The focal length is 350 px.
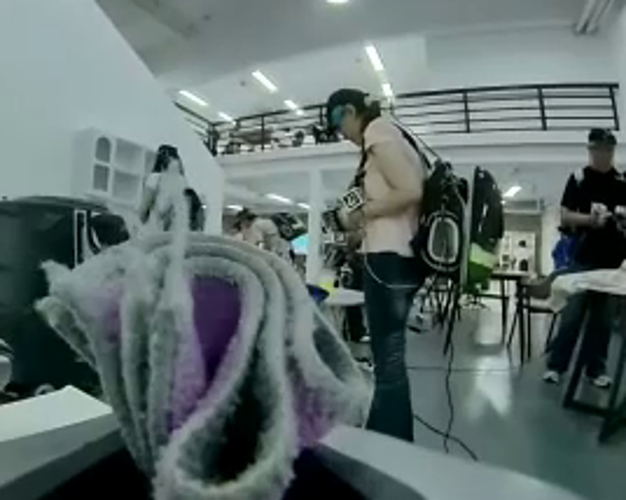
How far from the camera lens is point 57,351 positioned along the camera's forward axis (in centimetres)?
141.3

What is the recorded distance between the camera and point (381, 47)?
6964mm

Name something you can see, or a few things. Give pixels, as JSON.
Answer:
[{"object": "folded purple-grey cloth", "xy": [209, 353]}]

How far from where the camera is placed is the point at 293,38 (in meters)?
6.82

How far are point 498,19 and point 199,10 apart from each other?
226.26 inches

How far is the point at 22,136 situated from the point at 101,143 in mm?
788

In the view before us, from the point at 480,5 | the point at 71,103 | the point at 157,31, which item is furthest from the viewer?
the point at 157,31

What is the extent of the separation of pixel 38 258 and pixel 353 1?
280.49 inches

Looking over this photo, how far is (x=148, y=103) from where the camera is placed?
12.103 feet

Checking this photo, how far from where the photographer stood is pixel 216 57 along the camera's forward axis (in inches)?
292.61

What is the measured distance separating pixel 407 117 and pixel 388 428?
6211mm

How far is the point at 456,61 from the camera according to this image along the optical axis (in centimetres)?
612.5

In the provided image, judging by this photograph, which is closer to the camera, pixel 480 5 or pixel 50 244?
pixel 50 244

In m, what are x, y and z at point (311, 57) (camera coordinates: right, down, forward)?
(0.133, -4.202, 7.322)

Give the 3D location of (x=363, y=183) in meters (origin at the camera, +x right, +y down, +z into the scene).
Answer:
(0.189, -0.243, 1.328)

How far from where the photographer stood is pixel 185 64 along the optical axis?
7699mm

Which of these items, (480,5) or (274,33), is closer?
(480,5)

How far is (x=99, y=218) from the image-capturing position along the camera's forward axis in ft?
4.81
